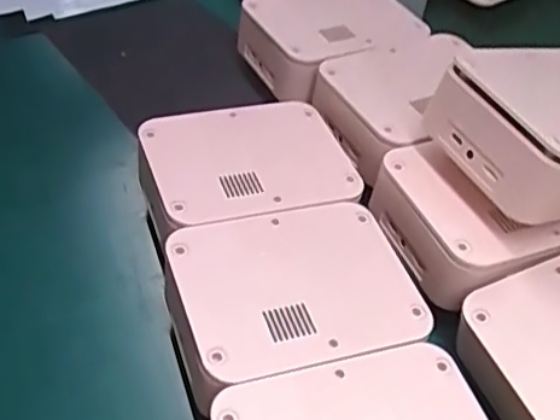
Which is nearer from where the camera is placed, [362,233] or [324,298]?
[324,298]

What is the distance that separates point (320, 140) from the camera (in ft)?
1.470

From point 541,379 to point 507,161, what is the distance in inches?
4.38

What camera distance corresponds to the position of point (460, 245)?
1.245 ft

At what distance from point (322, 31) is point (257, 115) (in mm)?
97

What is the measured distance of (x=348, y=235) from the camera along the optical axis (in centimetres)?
39.7

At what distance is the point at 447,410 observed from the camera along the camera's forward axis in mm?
327

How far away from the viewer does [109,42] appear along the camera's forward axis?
614mm

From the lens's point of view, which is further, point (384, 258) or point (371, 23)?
point (371, 23)

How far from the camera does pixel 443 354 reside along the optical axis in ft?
1.144

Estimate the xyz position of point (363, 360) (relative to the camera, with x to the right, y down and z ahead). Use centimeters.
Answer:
(4.1, 7.4, 33.9)

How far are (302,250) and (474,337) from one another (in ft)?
0.330

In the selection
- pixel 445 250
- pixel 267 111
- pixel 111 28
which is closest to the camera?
pixel 445 250

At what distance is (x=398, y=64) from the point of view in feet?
1.628

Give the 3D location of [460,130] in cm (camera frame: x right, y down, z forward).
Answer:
(10.2, -4.5, 39.3)

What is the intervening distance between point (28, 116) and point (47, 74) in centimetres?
22.5

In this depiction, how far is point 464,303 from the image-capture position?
0.373 meters

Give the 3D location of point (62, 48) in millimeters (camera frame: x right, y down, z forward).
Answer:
(-208, -154, 629)

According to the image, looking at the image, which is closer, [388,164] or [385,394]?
[385,394]

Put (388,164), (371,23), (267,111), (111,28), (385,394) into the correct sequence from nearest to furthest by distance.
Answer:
1. (385,394)
2. (388,164)
3. (267,111)
4. (371,23)
5. (111,28)

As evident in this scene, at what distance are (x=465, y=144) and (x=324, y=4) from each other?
0.206 metres

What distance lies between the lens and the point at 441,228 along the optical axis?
15.18 inches

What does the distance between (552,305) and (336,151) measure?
0.157m
